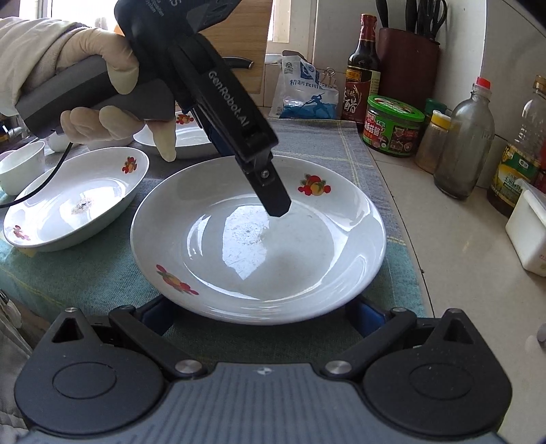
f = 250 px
From where the camera sits, does the surface at <102, 163> lie nearer than the surface at <323, 304>? Answer yes or no.

No

From where the camera sits, does the surface at <76, 260> lie nearer than the surface at <261, 285>? Answer yes or no.

No

From where the camera sits, does the surface at <175, 200> lie nearer than the surface at <393, 216>? Answer yes or no.

Yes

What's the z-distance of the surface at <265, 70> from the camera?

The camera is 51.2 cm from the surface at <265, 70>.

Could you work out the distance between the surface at <323, 304> and the surface at <261, 285>?

approx 4.3 cm

Not the pixel distance, the real one: how far is the surface at <175, 200> from the surface at <102, 163>?

Looks like 17.9 cm.

